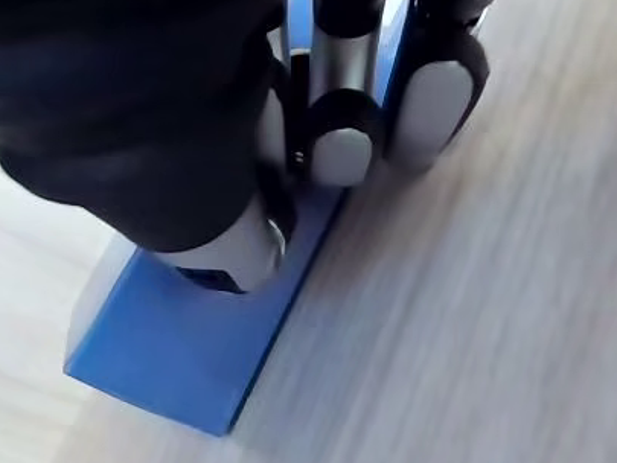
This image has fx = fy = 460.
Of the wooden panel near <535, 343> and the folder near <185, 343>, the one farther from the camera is the folder.
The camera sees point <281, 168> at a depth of 4 inches.
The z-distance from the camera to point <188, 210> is 3 inches.
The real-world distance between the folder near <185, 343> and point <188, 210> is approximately 3 inches.
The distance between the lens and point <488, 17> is 5 inches.
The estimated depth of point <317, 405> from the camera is 4 inches.
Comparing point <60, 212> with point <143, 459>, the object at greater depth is point <60, 212>.
